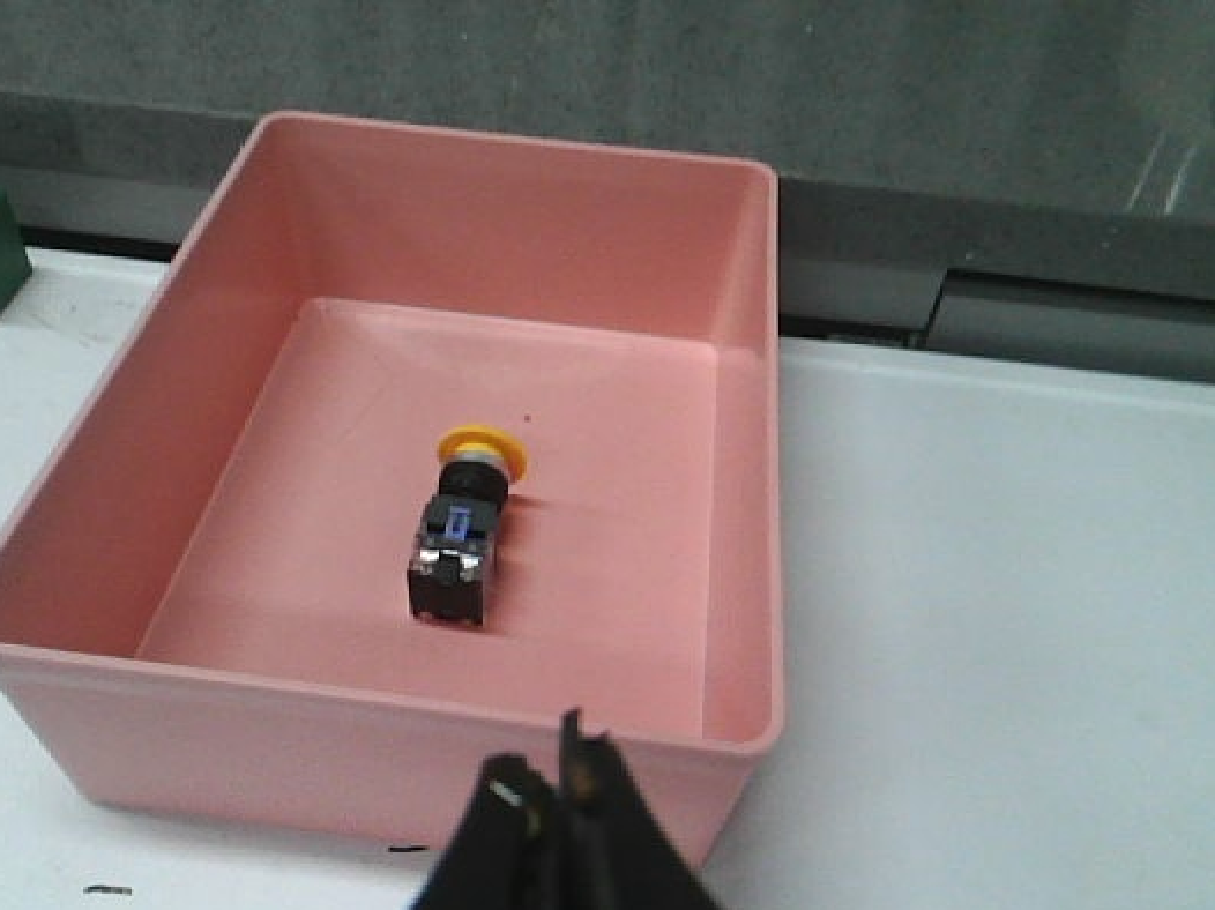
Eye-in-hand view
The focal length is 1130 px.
- the pink bin physical width: 23.7 centimetres.
- the pink bin depth estimate: 45.4 centimetres.
